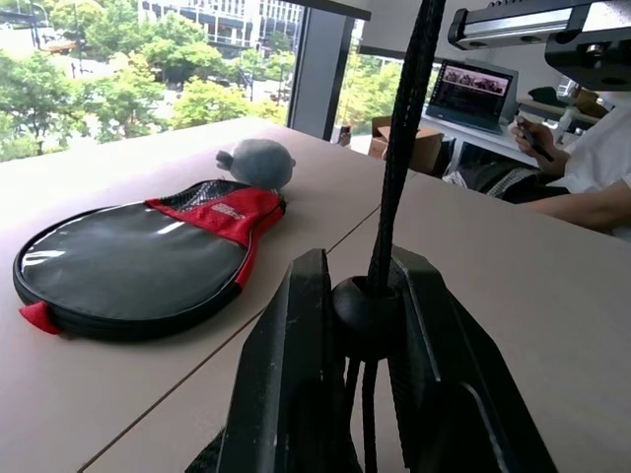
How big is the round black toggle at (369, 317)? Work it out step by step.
Real size ≈ 1.7 cm
Edge pixels: (363, 277), (376, 359)
Size in the image = sqrt((376 - 363)^2 + (359 - 277)^2) = 83 px
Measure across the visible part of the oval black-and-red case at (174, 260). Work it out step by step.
Real size ≈ 18.7 cm
Edge pixels: (22, 300), (258, 239)
Size in the image = sqrt((258 - 22)^2 + (300 - 239)^2) = 244 px
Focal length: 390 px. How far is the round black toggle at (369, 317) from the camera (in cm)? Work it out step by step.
Distance from the camera = focal length * real size / size in the image = 390 * 1.7 / 83 = 8.0 cm
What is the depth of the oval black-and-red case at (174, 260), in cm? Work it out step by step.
Distance from the camera = focal length * real size / size in the image = 390 * 18.7 / 244 = 29.9 cm
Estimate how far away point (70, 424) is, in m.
0.20
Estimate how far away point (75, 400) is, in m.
0.22
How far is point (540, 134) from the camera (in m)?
1.02
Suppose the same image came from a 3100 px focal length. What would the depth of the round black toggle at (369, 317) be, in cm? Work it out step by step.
Distance from the camera = focal length * real size / size in the image = 3100 * 1.7 / 83 = 63.5 cm
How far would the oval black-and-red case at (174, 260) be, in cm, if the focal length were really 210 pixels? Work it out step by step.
Distance from the camera = focal length * real size / size in the image = 210 * 18.7 / 244 = 16.1 cm
